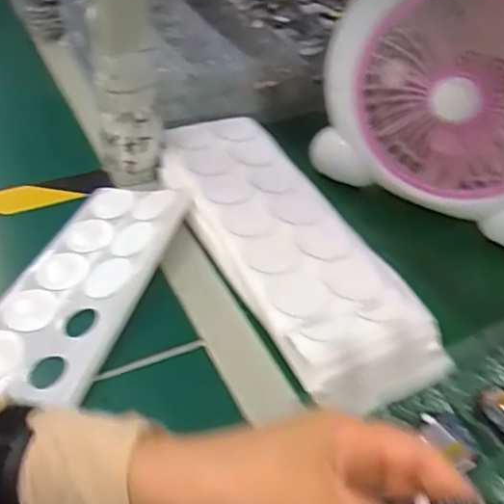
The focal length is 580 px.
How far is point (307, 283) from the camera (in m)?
0.49
